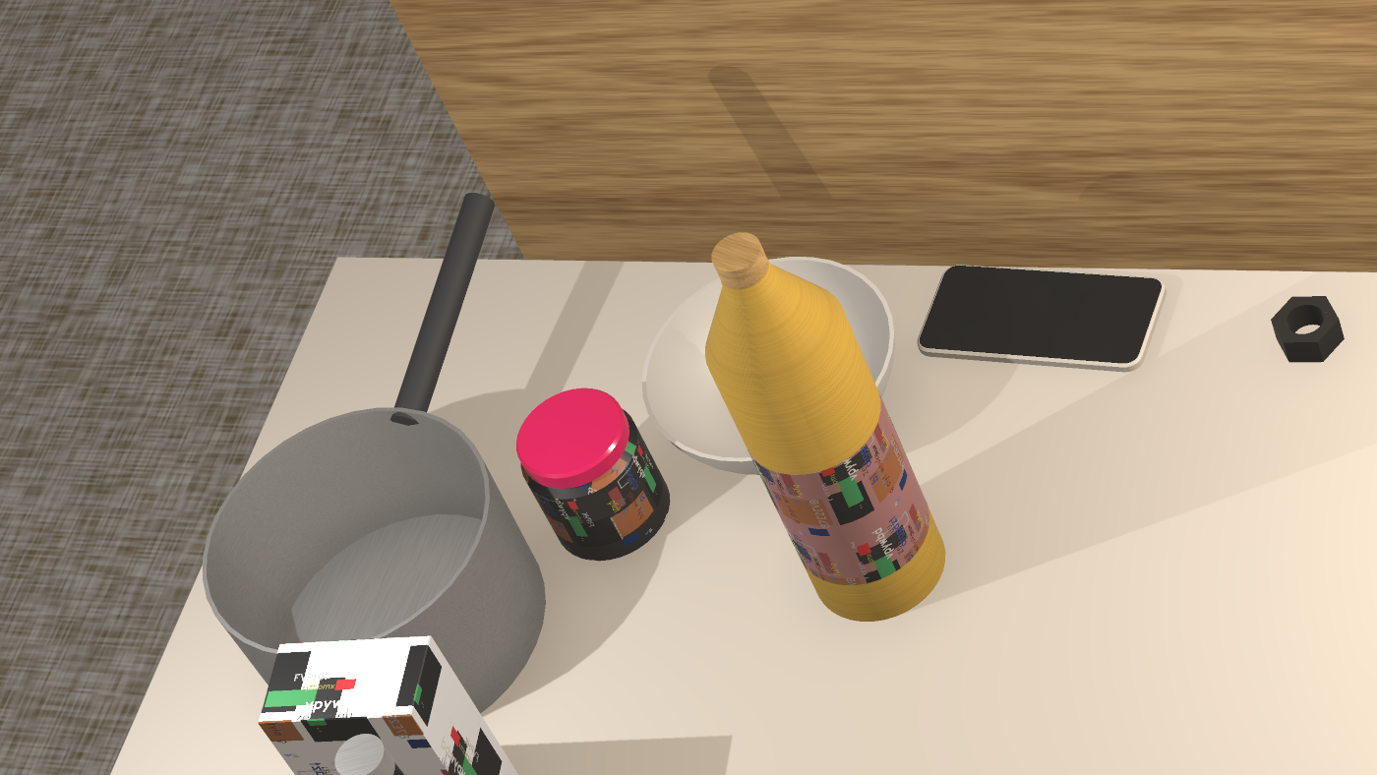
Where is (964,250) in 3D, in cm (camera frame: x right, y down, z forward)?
(21.6, -10.7, 271.2)

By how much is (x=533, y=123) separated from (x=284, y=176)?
1.250 meters

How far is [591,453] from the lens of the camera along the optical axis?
7.368 ft

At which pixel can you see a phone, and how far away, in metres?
(1043, 318), 2.315 metres

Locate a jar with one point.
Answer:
(592, 474)

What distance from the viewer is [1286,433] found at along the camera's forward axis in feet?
7.220

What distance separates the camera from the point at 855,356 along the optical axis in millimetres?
2069

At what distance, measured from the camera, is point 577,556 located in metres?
2.312

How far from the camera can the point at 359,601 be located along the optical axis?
7.716 ft

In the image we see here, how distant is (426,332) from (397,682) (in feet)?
1.063

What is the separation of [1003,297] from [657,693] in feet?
1.195

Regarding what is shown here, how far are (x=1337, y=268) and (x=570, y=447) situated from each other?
67.3cm

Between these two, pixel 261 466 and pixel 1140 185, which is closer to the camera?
pixel 261 466

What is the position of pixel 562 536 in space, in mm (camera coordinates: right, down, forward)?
(-84, 99, 2302)

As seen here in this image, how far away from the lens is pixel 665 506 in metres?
2.309

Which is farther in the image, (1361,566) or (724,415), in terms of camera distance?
(724,415)

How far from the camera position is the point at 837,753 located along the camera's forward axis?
2152mm

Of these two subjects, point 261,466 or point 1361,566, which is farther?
point 261,466

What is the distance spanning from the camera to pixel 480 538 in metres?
2.202
